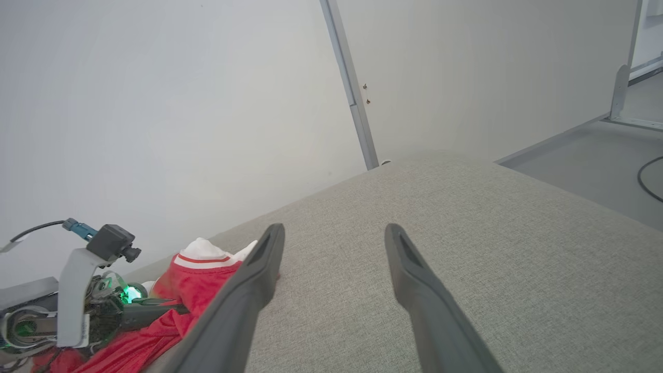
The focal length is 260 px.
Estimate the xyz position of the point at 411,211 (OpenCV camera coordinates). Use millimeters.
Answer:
(107, 35, 343)

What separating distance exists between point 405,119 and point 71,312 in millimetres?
761

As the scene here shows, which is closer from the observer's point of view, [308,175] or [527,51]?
[308,175]

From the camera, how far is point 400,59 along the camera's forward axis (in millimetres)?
684

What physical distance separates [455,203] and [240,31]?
52.2cm

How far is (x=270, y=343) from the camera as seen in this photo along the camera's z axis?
0.786 feet

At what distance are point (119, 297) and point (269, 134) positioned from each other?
1.362 ft

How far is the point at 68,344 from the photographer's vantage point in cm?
23.4

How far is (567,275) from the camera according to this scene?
0.205 meters

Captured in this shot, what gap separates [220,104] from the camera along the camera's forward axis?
555 mm

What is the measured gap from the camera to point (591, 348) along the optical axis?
15.8 cm

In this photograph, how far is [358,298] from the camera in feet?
0.824

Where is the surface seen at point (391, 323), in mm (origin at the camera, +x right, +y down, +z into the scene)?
(53, 120, 222)

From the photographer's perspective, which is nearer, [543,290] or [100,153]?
[543,290]

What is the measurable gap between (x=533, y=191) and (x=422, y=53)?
1.768 feet

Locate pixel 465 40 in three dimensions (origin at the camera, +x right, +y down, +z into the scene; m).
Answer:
(0.382, -0.413, 0.717)

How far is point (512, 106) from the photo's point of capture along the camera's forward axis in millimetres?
836

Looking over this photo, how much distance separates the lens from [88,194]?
541mm

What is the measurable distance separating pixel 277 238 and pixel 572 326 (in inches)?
8.63

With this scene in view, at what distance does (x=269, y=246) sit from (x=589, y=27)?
1.287 m

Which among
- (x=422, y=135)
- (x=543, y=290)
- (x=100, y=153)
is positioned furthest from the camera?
(x=422, y=135)

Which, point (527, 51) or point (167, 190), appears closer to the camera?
point (167, 190)

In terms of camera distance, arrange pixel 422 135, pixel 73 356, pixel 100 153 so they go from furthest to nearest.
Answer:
pixel 422 135
pixel 100 153
pixel 73 356
